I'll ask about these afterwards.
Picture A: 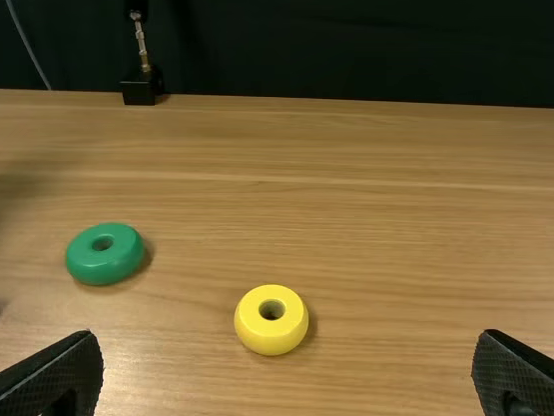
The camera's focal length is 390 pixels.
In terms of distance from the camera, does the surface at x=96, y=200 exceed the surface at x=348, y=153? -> no
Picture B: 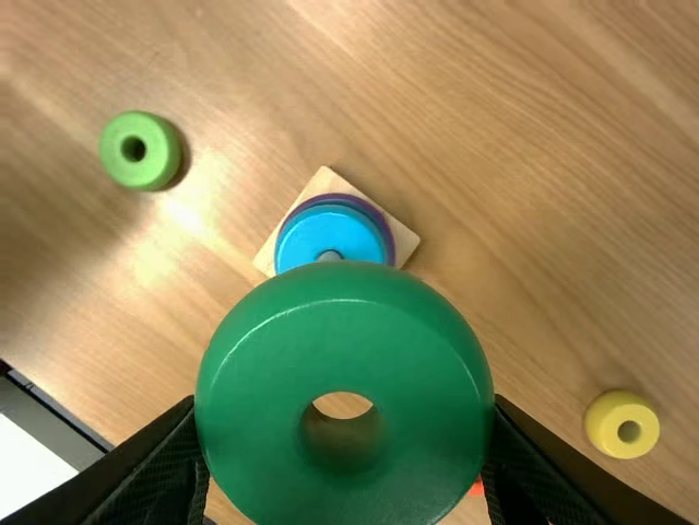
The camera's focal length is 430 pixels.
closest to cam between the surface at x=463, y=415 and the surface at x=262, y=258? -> the surface at x=463, y=415
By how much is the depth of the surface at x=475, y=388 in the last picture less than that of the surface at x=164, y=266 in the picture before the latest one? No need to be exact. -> 23 centimeters
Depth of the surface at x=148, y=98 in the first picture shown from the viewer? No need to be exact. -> ~57 centimeters
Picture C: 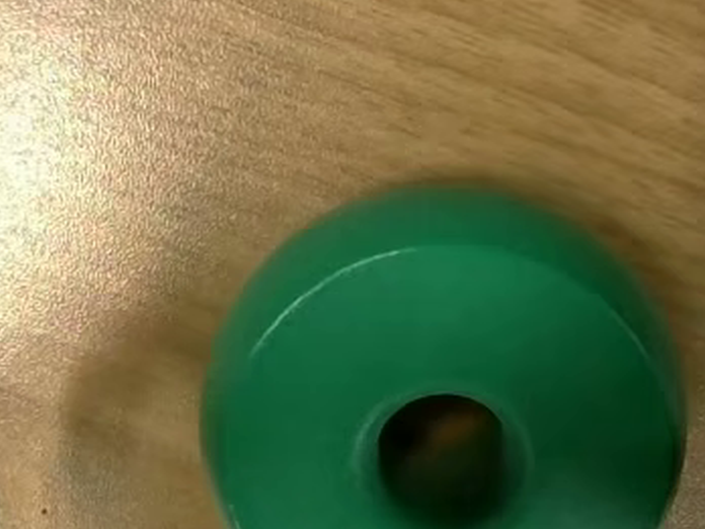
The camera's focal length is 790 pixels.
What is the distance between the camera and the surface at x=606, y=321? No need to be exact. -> ~8 centimeters
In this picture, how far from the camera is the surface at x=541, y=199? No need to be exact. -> ~10 centimeters
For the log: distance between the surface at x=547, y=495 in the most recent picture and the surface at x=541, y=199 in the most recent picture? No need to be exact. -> ~4 centimeters
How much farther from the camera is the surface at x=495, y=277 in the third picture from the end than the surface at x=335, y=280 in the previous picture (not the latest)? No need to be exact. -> 22 centimeters
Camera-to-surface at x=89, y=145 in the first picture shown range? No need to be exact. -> ~47 centimeters
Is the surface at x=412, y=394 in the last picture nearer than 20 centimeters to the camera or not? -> yes
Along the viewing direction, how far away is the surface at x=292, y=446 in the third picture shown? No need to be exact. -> ~9 centimeters
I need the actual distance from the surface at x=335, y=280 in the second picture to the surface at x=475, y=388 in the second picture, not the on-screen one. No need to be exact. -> ~3 centimeters
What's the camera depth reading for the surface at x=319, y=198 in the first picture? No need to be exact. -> ~39 centimeters
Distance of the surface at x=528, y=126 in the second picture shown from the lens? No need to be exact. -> ~29 centimeters
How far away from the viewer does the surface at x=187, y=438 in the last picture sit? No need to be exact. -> ~11 centimeters
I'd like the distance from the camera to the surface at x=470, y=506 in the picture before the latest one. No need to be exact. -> ~33 centimeters
